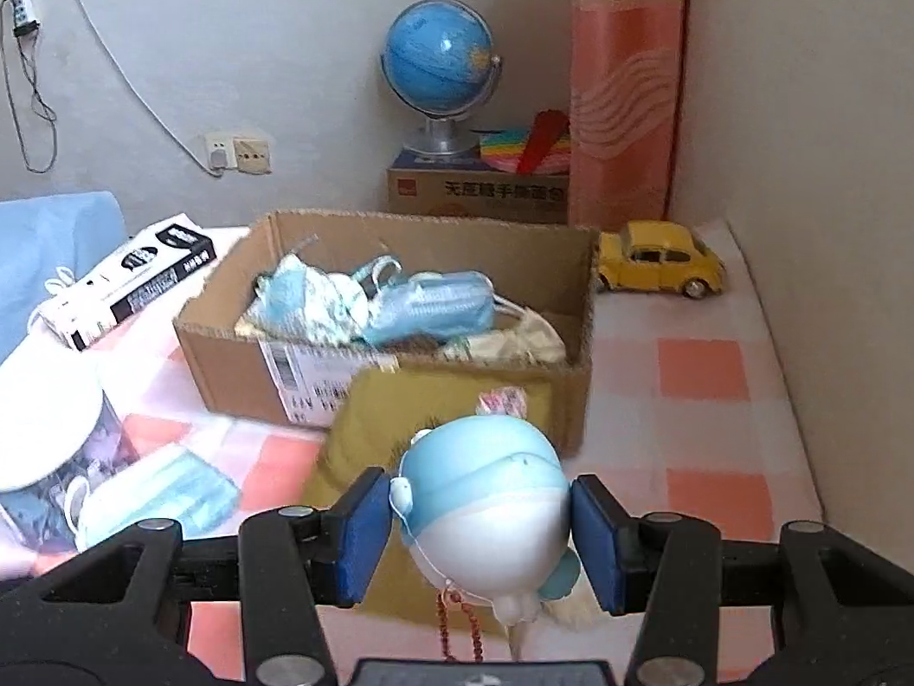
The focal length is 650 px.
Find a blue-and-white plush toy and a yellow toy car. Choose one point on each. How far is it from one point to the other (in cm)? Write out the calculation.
Blue-and-white plush toy: at (478, 495), depth ≈ 13.0 cm
Yellow toy car: at (656, 253), depth ≈ 44.3 cm
Difference in the image plane ≈ 15.1 cm
Depth difference = 44.3 − 13.0 = 31.3 cm
Straight-line distance = √(difference in the image plane² + depth difference²) = √(15.1² + 31.3²) = 34.8 cm
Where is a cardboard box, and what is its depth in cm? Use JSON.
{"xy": [540, 268], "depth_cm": 41.3}
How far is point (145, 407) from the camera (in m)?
0.378
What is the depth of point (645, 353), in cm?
40.3
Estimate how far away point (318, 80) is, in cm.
124.9
